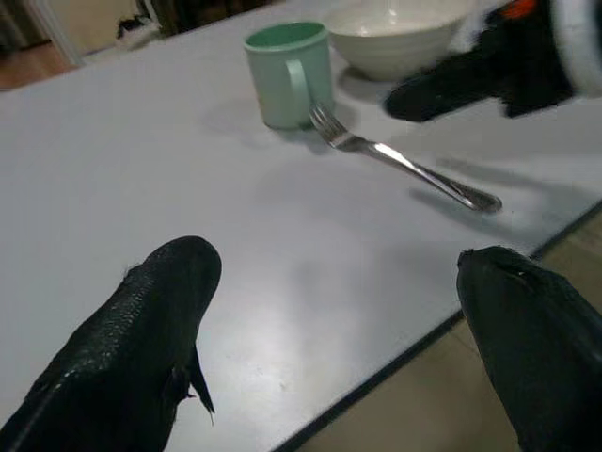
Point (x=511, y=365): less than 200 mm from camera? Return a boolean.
True
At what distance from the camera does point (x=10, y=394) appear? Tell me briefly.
Relative to the camera, point (x=10, y=394) sits at a depth of 211 mm.
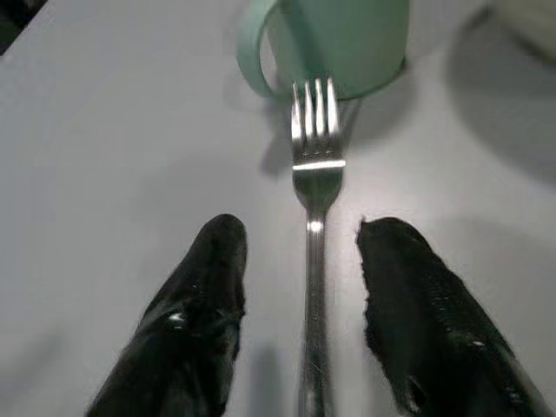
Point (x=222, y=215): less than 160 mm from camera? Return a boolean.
True
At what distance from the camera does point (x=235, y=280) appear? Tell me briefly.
Relative to the camera, point (x=235, y=280) sits at a depth of 80 mm.
